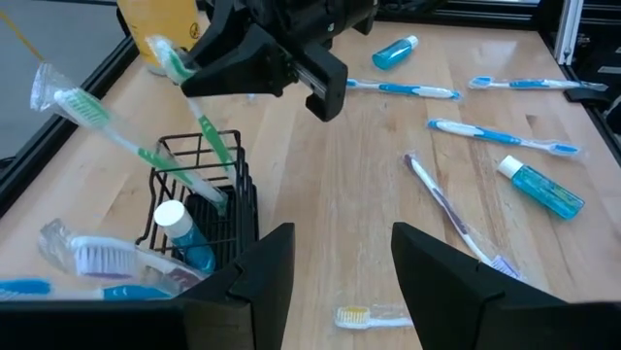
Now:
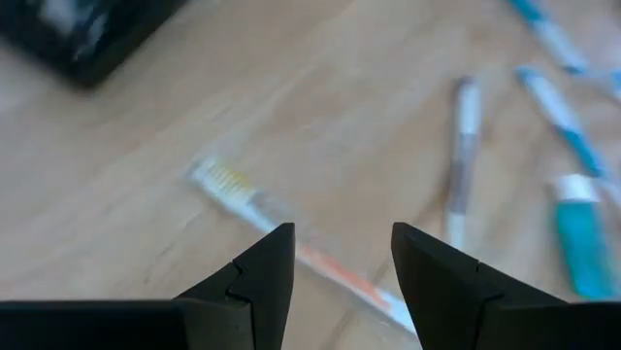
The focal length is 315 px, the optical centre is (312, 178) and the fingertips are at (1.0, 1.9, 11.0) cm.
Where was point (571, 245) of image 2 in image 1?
[537, 194]
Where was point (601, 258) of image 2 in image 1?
[556, 191]
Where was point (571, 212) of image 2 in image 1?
[520, 178]
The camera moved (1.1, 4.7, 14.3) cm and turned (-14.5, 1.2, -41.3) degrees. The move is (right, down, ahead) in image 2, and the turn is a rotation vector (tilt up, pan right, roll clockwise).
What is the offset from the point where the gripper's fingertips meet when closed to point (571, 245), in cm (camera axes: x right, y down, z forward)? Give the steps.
Match in image 1: (537, 194)
Lens distortion: small
Without the rotation = (537, 194) rotated by (14.5, -1.2, 41.3) degrees = (483, 257)
Disparity in x = 483 − 571 = -88 px
Pixels from centre = 483 − 312 = 171 px
Depth = (focal length × move right − pixels from centre × move ahead) ÷ disparity = (315 × 1.1 − 171 × 14.3) ÷ (-88) = (346.5 − 2445.3) ÷ (-88) = -2098.8 ÷ (-88) = 23.9 cm
Right of the camera ≈ 19.8 cm
Down from the camera ≈ 5.2 cm
From the fingertips = (right, down, depth) − fingertips = (19.8, 5.2, 23.9) − (1.0, 1.9, 11.0) = (18.8, 3.3, 12.9) cm
Between the fingers? no
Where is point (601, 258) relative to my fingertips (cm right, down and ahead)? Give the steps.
Match in image 1: (556, 191)
Lens distortion: small
Without the rotation = (556, 191) rotated by (14.5, -1.2, 41.3) degrees = (497, 266)
Disparity in x = 497 − 601 = -104 px
Pixels from centre = 497 − 312 = 185 px
Depth = (focal length × move right − pixels from centre × move ahead) ÷ disparity = (315 × 1.1 − 185 × 14.3) ÷ (-104) = (346.5 − 2645.5) ÷ (-104) = -2299 ÷ (-104) = 22.1 cm
Right of the camera ≈ 20.5 cm
Down from the camera ≈ 5.7 cm
From the fingertips = (right, down, depth) − fingertips = (20.5, 5.7, 22.1) − (1.0, 1.9, 11.0) = (19.5, 3.8, 11.1) cm
Between the fingers? no
